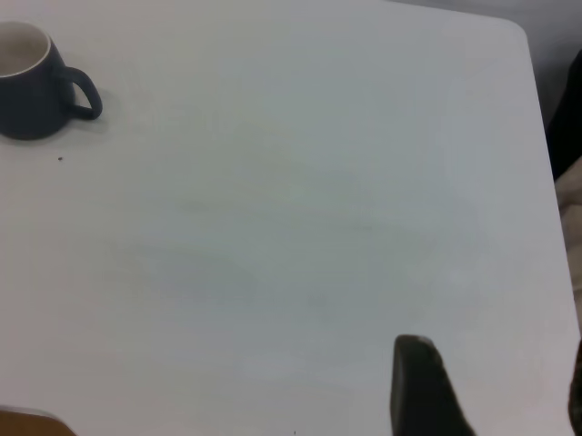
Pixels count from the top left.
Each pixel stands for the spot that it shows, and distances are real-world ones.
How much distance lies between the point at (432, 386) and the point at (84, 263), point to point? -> 45.4 centimeters
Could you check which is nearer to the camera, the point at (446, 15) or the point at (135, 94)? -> the point at (135, 94)
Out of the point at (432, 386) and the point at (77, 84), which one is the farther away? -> the point at (77, 84)
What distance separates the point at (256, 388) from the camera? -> 46.2 centimeters
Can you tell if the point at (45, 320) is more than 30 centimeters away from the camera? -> yep
